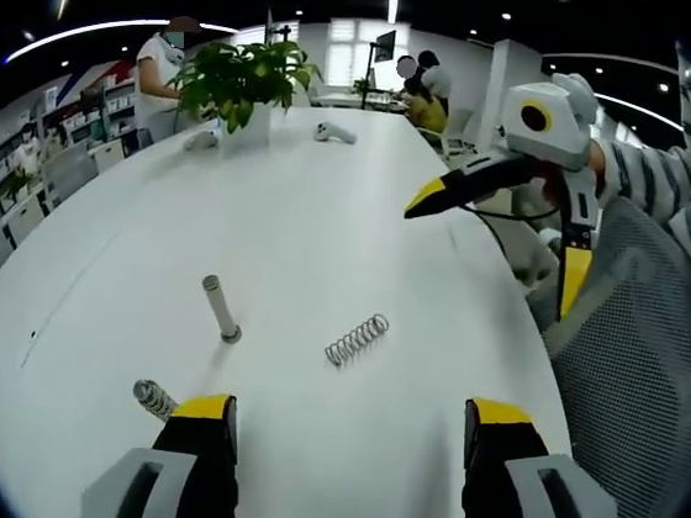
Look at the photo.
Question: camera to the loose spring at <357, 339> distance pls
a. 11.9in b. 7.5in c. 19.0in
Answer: b.

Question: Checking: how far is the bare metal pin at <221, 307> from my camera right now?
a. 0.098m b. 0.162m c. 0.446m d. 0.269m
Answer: b.

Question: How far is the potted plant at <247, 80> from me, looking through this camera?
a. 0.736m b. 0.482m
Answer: b.

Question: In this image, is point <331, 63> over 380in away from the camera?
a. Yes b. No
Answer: b.

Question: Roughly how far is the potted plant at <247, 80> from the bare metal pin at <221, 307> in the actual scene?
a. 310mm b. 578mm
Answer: b.

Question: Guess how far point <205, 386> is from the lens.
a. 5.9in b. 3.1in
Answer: a.

